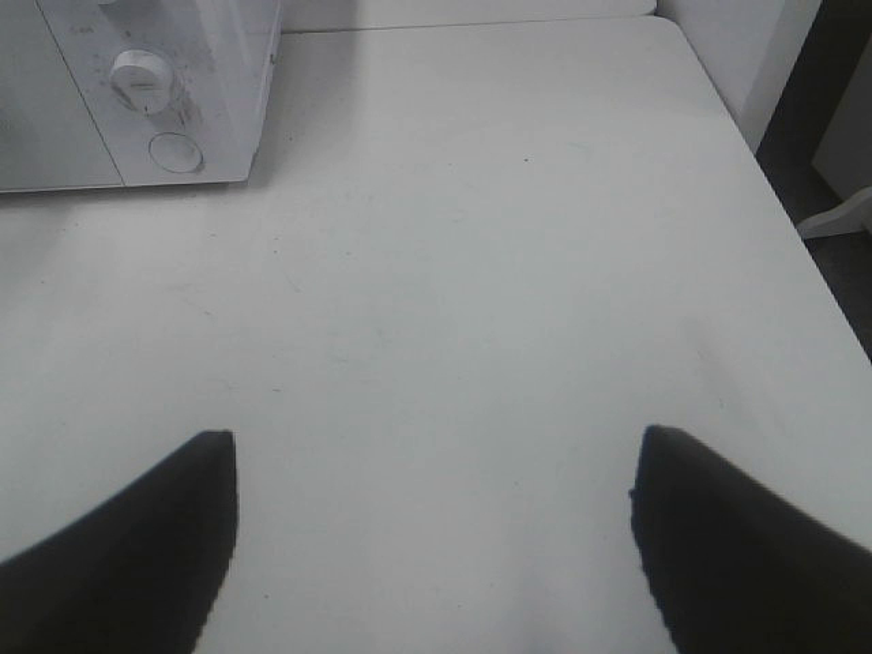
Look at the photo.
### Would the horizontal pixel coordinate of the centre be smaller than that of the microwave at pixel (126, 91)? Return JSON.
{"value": "no"}

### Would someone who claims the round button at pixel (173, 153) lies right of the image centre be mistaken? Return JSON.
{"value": "yes"}

